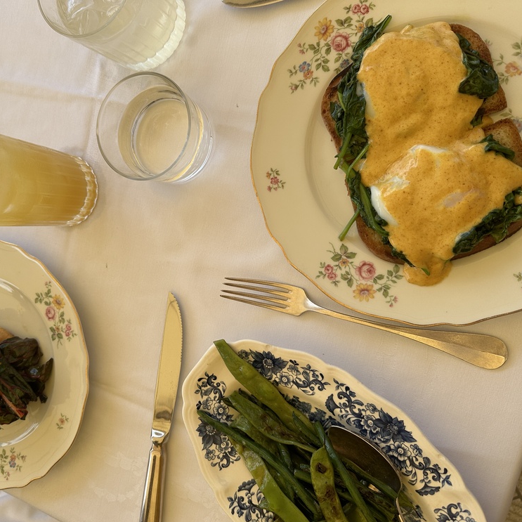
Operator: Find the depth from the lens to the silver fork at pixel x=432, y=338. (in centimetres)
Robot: Roughly 37.8 centimetres.
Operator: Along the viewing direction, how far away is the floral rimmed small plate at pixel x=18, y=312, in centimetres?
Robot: Looks like 46.7 centimetres.
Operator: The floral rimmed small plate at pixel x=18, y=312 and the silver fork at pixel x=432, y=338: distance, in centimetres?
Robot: Roughly 28.2 centimetres in a straight line.
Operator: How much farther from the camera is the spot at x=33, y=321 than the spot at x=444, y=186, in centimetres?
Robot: That's about 10.1 centimetres.
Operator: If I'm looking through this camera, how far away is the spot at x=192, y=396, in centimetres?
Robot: About 40.4 centimetres.
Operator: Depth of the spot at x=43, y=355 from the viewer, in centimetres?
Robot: I'd estimate 46.0 centimetres.
